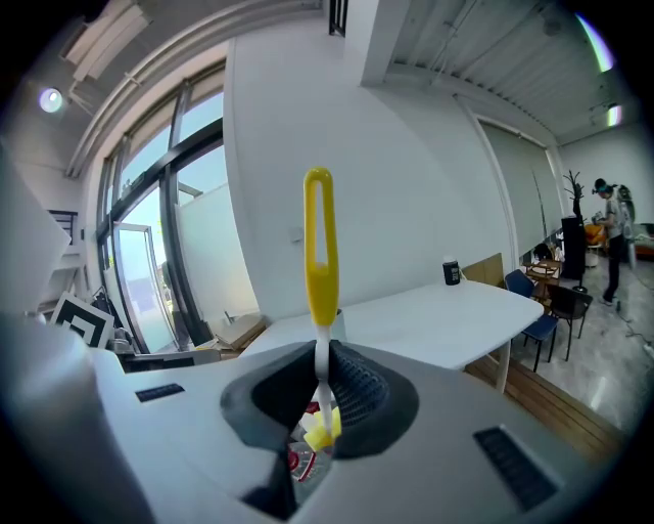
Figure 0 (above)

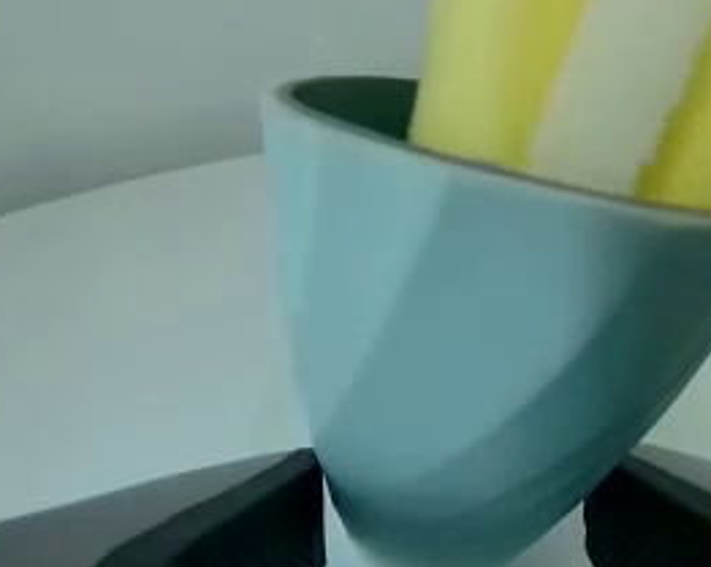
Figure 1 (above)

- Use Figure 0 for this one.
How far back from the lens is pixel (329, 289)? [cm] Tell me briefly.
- Measured from the camera, pixel (329, 289) is 9.9 cm away.
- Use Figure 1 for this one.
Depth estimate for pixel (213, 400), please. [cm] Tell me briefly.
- Along the camera's viewing axis, pixel (213, 400) is 16.0 cm out.
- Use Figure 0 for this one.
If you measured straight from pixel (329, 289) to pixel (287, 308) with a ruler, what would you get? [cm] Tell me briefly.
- From pixel (329, 289) to pixel (287, 308) it is 90.7 cm.
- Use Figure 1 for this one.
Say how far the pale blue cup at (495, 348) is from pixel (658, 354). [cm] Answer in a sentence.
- In the real scene, the pale blue cup at (495, 348) and pixel (658, 354) are separated by 1.9 cm, point to point.
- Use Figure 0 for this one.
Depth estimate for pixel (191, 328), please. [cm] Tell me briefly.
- The range from the camera to pixel (191, 328) is 118.6 cm.
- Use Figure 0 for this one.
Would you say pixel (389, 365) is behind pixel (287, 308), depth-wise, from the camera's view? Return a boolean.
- false
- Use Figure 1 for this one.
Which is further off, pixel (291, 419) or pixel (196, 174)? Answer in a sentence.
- Of the two, pixel (291, 419) and pixel (196, 174), the farther is pixel (196, 174).
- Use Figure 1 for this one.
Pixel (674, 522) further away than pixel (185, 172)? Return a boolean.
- false
